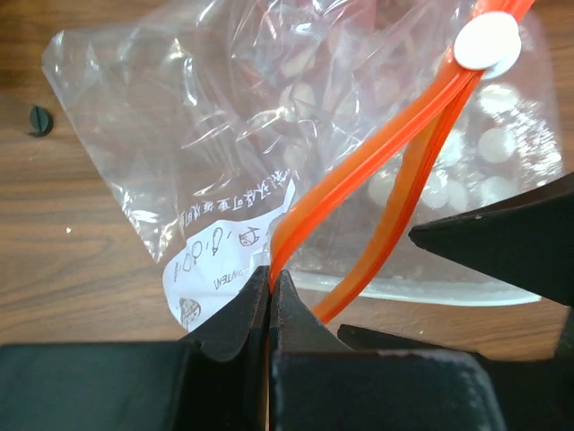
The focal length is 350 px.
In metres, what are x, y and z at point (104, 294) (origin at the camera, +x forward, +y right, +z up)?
(0.280, -0.152, -0.061)

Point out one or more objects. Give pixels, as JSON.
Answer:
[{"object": "clear zip-top bag", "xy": [207, 108]}]

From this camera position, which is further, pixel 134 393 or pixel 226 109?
pixel 226 109

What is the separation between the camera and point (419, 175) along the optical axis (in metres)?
0.13

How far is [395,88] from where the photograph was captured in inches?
11.64

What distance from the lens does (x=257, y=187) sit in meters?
0.28

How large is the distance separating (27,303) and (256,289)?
0.26 metres

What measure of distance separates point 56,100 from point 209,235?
15.7cm

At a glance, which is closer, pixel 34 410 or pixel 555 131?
pixel 34 410

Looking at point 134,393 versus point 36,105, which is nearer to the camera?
point 134,393

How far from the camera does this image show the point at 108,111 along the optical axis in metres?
0.27

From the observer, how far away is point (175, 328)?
0.943 feet

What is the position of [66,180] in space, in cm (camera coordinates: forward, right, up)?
(27.1, -17.7, 3.0)

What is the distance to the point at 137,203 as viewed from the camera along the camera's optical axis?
10.96 inches

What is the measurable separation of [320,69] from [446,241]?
18.1 centimetres

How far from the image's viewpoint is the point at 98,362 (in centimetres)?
3.3

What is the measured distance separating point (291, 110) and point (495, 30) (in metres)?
0.20

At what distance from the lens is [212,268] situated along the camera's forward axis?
28.5 cm
